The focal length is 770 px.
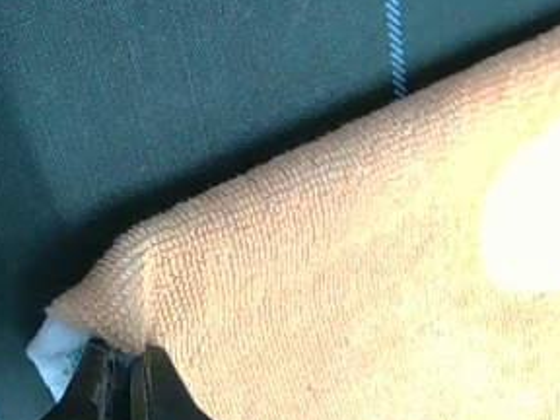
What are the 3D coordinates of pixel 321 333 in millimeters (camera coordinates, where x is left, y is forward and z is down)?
(-9, 172, 28)

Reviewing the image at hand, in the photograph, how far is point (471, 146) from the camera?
0.567ft

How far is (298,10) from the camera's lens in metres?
0.15

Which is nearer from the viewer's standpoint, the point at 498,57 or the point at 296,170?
the point at 296,170

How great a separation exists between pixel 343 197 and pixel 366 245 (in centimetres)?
1.5

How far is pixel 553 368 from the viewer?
0.22 meters

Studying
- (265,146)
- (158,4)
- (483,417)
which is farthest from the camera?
(483,417)

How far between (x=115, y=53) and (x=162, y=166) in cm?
2.4

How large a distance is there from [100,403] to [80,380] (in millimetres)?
13

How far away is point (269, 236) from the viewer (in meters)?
0.15

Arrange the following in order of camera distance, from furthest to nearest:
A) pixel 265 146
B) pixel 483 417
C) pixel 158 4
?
1. pixel 483 417
2. pixel 265 146
3. pixel 158 4

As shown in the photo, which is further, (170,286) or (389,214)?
(389,214)

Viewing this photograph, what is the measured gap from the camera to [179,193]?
152 mm

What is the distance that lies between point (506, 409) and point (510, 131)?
83 mm

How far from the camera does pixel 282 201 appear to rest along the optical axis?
0.15 metres

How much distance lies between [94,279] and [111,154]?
0.02 meters

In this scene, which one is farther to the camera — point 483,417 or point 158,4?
point 483,417

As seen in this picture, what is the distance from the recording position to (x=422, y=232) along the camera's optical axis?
176 mm

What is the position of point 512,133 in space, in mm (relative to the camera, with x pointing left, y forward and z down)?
(-49, 178, -16)

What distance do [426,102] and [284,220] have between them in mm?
40

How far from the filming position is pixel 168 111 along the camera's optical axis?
0.472ft

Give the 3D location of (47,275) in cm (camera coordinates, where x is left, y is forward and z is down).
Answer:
(4.5, 14.3, 1.2)

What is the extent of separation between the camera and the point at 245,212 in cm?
15.0
